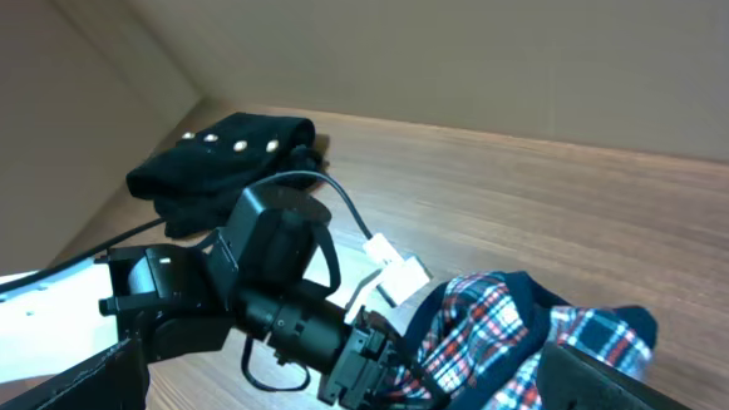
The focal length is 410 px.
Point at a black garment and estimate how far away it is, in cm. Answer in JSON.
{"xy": [193, 179], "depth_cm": 66.0}
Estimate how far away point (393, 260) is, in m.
0.343
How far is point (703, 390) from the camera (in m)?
0.322
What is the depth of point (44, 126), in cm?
78.7
